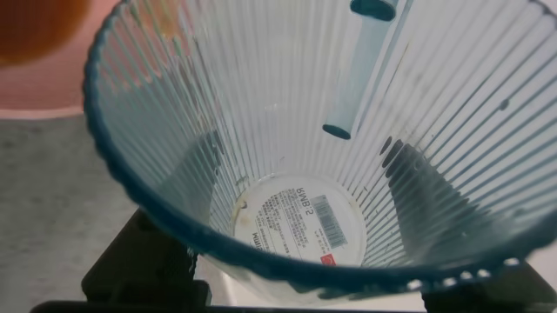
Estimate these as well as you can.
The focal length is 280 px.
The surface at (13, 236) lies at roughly 5.9 in from the camera.
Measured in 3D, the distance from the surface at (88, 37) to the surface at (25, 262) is 5.2 in.
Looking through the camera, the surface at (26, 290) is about 6.3 in away.
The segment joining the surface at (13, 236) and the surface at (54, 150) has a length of 2.0 in.
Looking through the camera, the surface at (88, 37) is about 4.8 in away.
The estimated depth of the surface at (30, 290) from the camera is 6.4 in.
